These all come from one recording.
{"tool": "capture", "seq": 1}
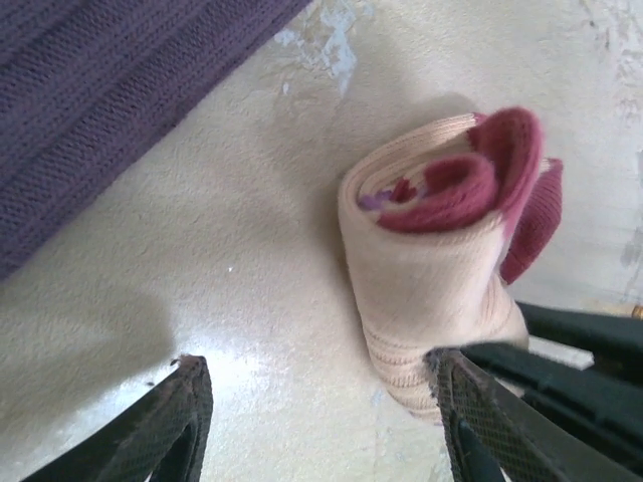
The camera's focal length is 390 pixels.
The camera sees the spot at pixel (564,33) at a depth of 203 mm.
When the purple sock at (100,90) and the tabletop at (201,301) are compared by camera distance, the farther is the tabletop.
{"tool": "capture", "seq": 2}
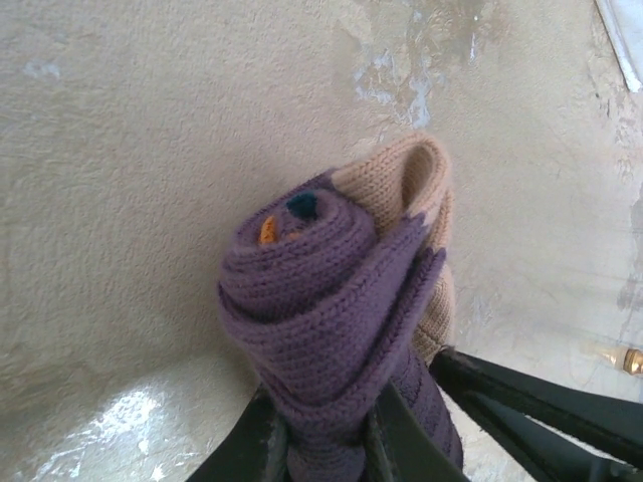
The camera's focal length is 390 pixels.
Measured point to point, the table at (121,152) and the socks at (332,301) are 58 mm apart.
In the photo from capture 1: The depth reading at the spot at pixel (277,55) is 107 mm.
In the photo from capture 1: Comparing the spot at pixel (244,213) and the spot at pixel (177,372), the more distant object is the spot at pixel (244,213).
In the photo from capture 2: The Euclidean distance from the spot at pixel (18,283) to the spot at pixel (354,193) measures 69 mm.
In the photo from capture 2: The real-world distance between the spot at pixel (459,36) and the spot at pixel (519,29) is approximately 52 mm.
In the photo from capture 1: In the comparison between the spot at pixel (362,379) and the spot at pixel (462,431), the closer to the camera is the spot at pixel (462,431).
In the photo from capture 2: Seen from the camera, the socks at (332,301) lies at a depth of 63 mm.
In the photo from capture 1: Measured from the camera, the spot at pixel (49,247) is 83 mm away.
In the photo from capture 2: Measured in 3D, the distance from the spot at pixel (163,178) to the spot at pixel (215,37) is 36 mm.
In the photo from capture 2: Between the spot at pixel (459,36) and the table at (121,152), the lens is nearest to the table at (121,152).
